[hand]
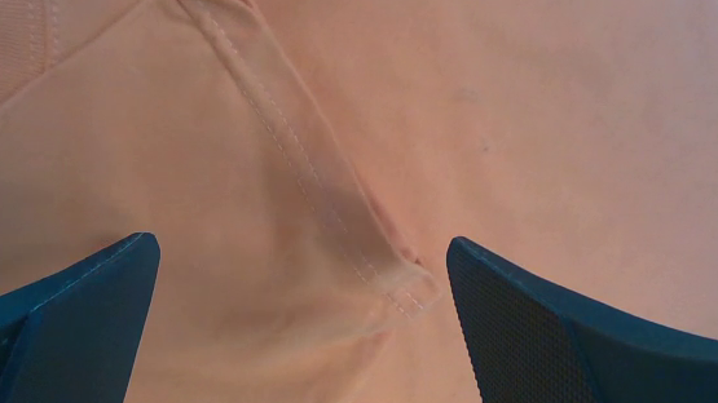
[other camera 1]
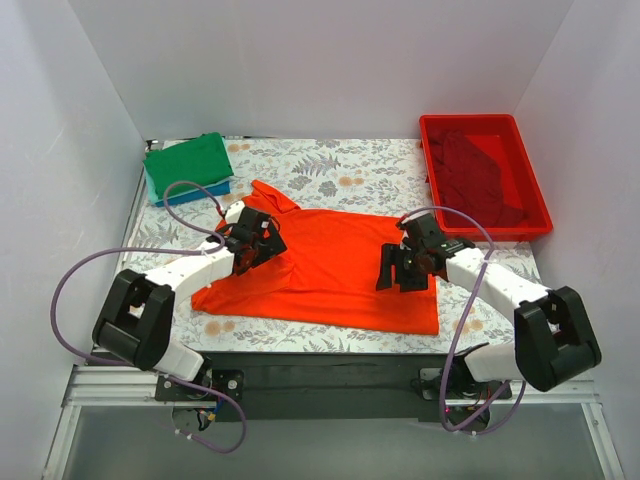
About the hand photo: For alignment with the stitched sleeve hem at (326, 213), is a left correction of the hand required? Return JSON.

{"estimate": false}

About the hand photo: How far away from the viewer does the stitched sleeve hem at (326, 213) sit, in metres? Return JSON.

{"estimate_m": 0.191}

